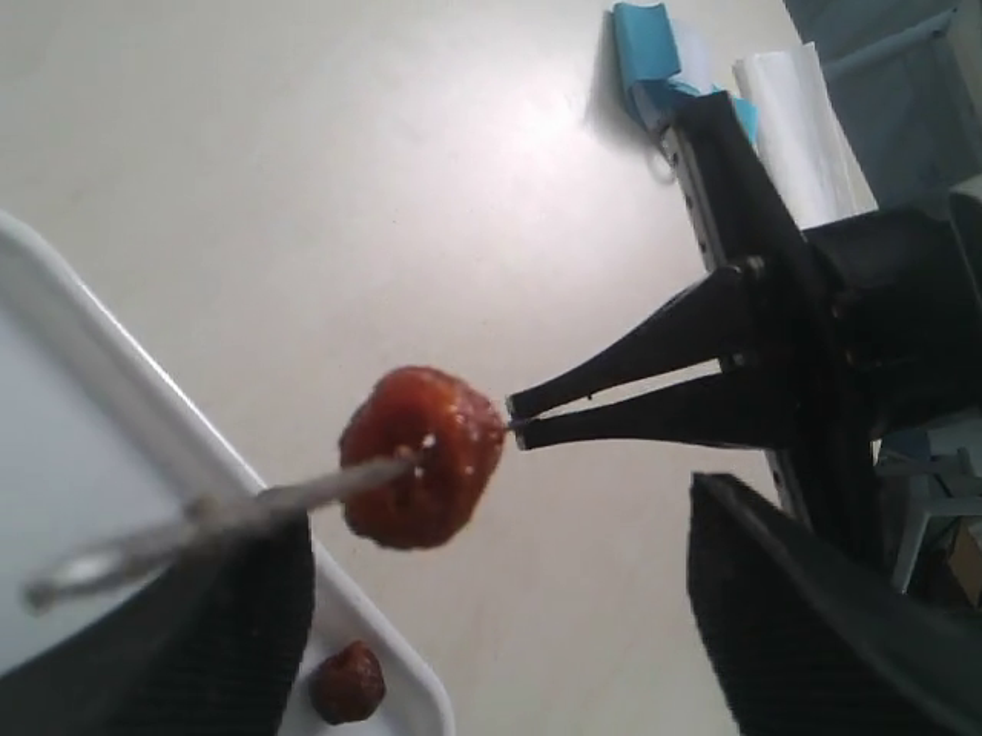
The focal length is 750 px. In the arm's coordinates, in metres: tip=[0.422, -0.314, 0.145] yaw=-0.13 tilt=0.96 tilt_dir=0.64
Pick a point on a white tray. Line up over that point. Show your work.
White tray: at (108, 445)
Spot straight below the gripper: (446, 534)
Error right in the image ≈ -0.004 m
Error up in the image ≈ 0.026 m
Image right, in the arm's axes = (cos(yaw), sin(yaw)) = (cos(-0.13), sin(-0.13)) = (0.992, -0.130)
Image up, in the arm's axes = (-sin(yaw), cos(yaw)) = (0.130, 0.992)
Move = error right · image right + error up · image up = -0.004 · (0.992, -0.130) + 0.026 · (0.130, 0.992) = (-0.001, 0.026) m
Goal = tip + move = (0.422, -0.314) + (-0.001, 0.026) = (0.421, -0.288) m
Length of the move = √((-0.001)² + 0.026²) = 0.026 m
Lined up before the move (within 0.02 m)? 0.026 ≥ 0.02, so no
